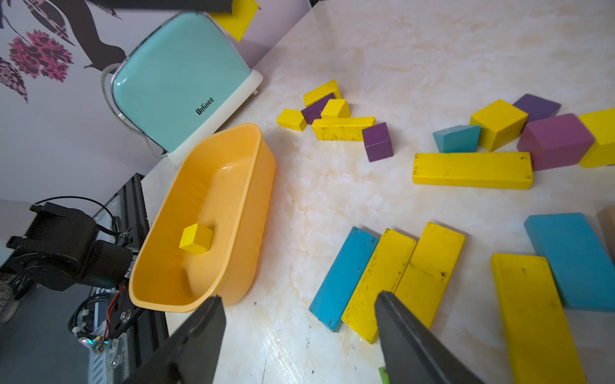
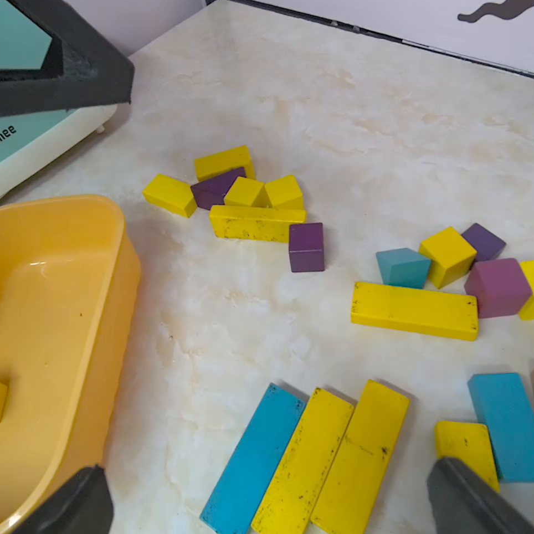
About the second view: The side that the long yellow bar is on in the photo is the right.
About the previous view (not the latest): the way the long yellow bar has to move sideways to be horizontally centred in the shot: left.
